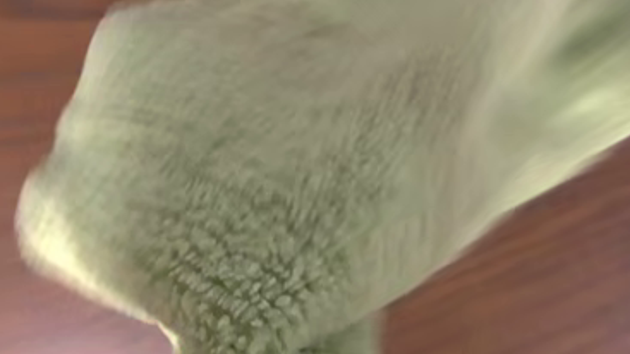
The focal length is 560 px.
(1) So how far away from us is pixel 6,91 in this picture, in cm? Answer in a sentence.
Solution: Pixel 6,91 lies at roughly 22.9 cm from the camera.
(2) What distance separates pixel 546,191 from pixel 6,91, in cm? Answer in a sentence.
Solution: The segment joining pixel 546,191 and pixel 6,91 has a length of 24.2 cm.
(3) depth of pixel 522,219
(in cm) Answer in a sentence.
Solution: The camera sees pixel 522,219 at a depth of 25.9 cm.
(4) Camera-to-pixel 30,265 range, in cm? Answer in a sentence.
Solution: The photo places pixel 30,265 at a depth of 23.2 cm.
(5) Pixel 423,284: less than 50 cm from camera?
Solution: yes
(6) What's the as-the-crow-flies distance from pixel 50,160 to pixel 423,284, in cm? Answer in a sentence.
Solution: distance from pixel 50,160 to pixel 423,284 is roughly 17.2 cm
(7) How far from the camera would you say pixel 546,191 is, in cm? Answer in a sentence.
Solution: Pixel 546,191 is at a depth of 26.0 cm.
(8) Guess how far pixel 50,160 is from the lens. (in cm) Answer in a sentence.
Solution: Looking through the camera, pixel 50,160 is about 22.9 cm away.
